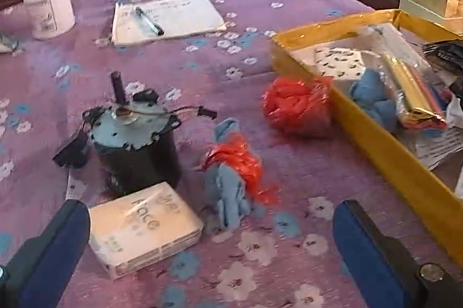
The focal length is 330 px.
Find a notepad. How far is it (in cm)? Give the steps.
Position in the image: (184, 15)
Endpoints: (112, 26), (215, 10)
Size in pixels = sqrt((215 - 112)**2 + (26 - 10)**2) = 104 px
Actual size ~ 17.7 cm
Depth = focal length * actual size / size in pixels = 330 * 17.7 / 104 = 56.2 cm
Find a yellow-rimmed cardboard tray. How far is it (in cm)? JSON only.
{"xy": [457, 225], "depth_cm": 15.6}
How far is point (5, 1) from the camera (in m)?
1.029
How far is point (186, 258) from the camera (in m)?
0.195
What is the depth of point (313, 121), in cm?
26.4
